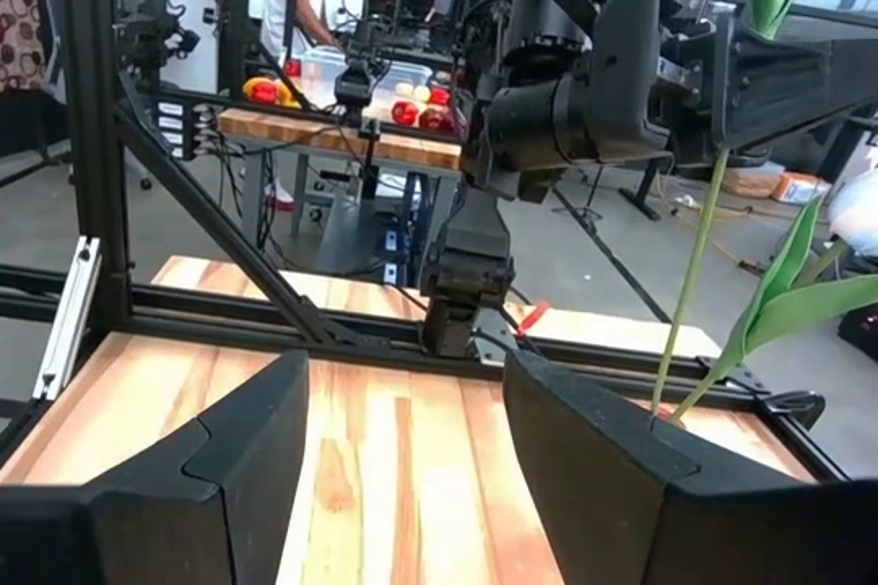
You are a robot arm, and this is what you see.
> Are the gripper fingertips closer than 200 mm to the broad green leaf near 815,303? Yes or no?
No
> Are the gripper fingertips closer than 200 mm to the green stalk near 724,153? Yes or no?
No
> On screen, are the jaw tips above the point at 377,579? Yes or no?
Yes
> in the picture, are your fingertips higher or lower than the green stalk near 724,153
Lower
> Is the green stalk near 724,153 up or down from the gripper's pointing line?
Up
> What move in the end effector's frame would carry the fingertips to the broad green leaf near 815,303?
Right by 195 mm, down by 36 mm, forward by 130 mm
